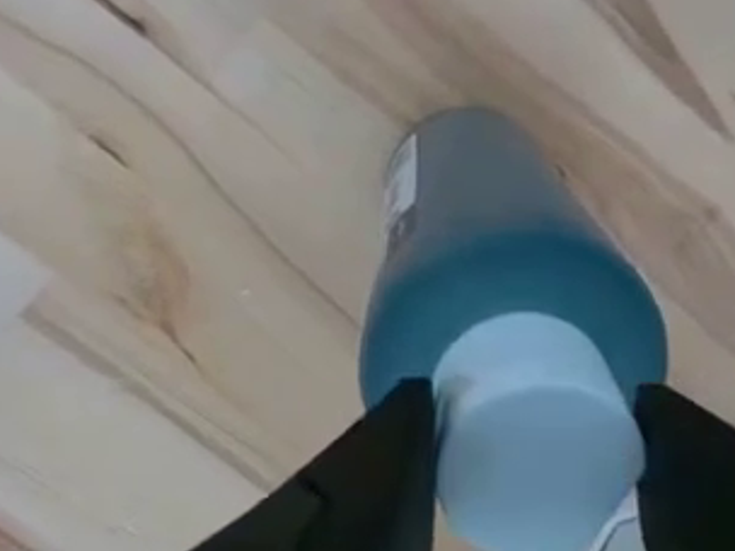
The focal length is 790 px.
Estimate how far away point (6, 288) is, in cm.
25.5
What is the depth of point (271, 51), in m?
0.236
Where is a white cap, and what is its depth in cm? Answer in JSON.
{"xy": [540, 433], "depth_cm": 9.4}
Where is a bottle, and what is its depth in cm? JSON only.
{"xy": [513, 315], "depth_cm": 11.5}
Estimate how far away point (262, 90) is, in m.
0.240
